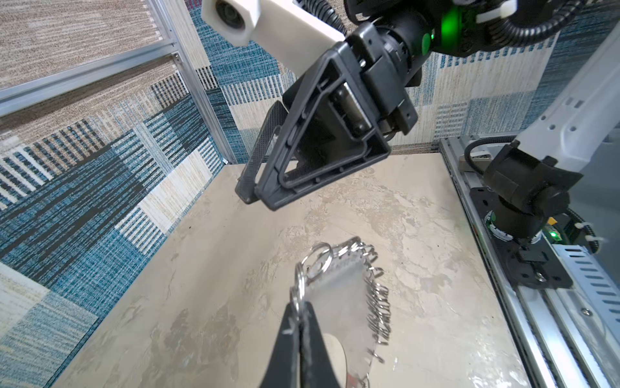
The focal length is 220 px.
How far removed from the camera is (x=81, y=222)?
44.5 centimetres

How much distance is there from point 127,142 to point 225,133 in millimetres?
313

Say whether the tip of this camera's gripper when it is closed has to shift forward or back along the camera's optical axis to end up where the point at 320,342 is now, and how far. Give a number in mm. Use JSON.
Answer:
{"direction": "back", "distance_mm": 24}

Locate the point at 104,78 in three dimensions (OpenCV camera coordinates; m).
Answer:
(-0.435, -0.229, 0.485)

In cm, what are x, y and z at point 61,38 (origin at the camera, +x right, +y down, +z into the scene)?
(-46.0, -27.0, 41.7)

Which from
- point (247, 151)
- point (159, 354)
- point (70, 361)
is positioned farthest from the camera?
point (247, 151)

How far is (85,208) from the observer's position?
0.453m

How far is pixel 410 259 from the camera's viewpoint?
39.0cm

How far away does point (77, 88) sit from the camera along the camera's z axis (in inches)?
16.72

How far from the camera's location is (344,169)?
0.430 ft

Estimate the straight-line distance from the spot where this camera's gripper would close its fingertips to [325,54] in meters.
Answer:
0.118

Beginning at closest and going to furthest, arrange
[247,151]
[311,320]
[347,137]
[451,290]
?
[311,320] → [347,137] → [451,290] → [247,151]

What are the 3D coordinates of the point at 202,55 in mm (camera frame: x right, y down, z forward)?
(-282, -361, 631)

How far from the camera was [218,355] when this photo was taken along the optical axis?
1.150ft

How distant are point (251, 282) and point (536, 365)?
0.418 m

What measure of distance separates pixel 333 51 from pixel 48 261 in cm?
59.1

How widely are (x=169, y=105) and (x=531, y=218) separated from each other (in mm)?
837

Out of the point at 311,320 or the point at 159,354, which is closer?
the point at 311,320

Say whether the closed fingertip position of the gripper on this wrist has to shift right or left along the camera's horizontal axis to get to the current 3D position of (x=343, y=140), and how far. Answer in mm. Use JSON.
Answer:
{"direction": "right", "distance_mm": 26}

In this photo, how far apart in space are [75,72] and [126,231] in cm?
32.5

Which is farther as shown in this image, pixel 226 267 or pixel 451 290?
pixel 226 267

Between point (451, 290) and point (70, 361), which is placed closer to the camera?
point (451, 290)

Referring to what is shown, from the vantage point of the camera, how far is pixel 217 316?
399 millimetres

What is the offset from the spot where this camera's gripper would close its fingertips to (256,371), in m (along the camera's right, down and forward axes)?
(-0.064, 0.205, 0.226)

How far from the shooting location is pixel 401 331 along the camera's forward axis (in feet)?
1.038

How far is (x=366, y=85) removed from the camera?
0.125 m

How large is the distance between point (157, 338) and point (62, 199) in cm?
30.9
